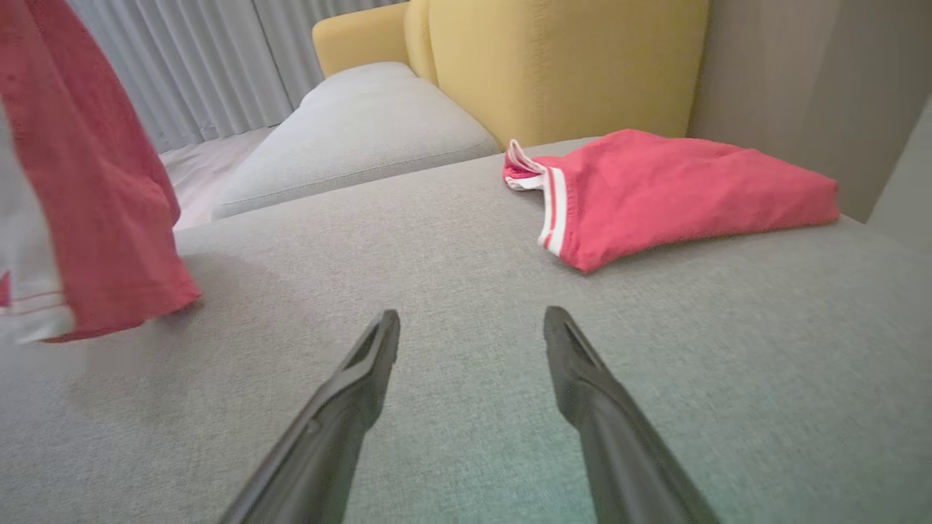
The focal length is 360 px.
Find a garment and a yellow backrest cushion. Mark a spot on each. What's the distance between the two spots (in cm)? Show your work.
Garment: at (645, 190), depth ≈ 26.4 cm
Yellow backrest cushion: at (564, 70), depth ≈ 54.6 cm
Difference across the image ≈ 26.7 cm
Depth difference = 54.6 - 26.4 = 28.2 cm
Distance = sqrt(difference across the image^2 + depth difference^2) = sqrt(26.7^2 + 28.2^2) = 38.8 cm
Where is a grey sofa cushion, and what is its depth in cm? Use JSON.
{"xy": [376, 128], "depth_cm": 74.9}
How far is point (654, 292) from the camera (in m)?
0.216
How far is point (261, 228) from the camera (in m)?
0.356
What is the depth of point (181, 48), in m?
2.876
